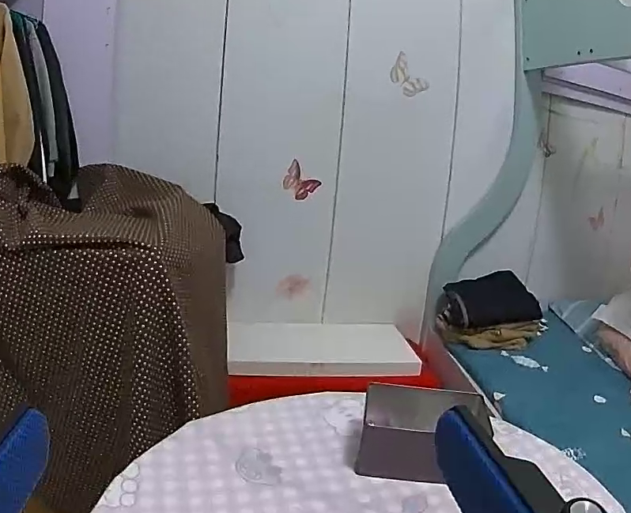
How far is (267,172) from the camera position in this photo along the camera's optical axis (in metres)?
1.56

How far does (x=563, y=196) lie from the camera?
5.597 feet

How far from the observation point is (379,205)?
5.362 ft

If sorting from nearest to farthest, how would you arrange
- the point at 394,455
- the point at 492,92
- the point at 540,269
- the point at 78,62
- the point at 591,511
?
the point at 591,511
the point at 394,455
the point at 78,62
the point at 492,92
the point at 540,269

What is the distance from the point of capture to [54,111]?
119.0 cm

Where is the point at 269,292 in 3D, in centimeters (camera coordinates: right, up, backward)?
(-15.8, -12.4, -166.0)

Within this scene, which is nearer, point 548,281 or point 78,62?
point 78,62

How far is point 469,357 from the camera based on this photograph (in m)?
1.42

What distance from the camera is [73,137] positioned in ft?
4.29

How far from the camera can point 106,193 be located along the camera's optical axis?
1264mm

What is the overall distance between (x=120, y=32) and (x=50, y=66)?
0.971 feet

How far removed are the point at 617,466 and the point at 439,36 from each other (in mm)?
1390

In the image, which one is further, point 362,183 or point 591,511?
point 362,183

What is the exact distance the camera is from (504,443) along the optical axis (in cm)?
55.7

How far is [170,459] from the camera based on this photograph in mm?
482

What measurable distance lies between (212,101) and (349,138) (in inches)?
18.02

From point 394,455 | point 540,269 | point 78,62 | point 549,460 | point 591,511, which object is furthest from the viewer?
point 540,269

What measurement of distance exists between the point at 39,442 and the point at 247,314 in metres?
1.59

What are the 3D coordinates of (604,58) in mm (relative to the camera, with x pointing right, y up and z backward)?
(815, 539, -1085)

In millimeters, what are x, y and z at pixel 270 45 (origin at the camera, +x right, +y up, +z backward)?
(-128, 677, -1453)

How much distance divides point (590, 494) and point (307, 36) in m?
1.45

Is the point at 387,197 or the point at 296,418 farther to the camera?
the point at 387,197

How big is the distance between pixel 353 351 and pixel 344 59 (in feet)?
3.06
